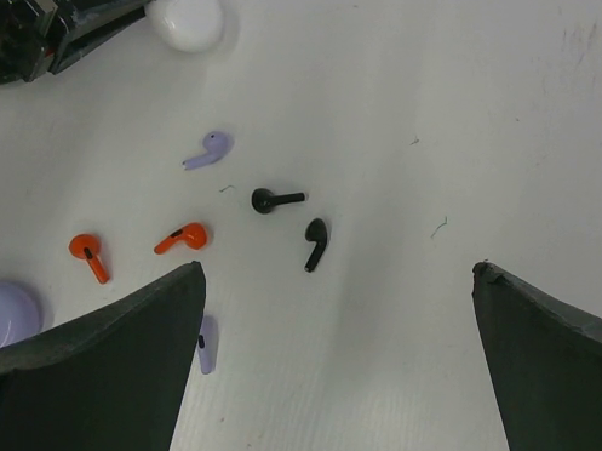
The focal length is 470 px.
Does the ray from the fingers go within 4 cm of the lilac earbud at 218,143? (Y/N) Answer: N
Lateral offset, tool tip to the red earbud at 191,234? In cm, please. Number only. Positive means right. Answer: -8.8
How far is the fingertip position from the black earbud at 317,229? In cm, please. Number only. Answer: 13.7
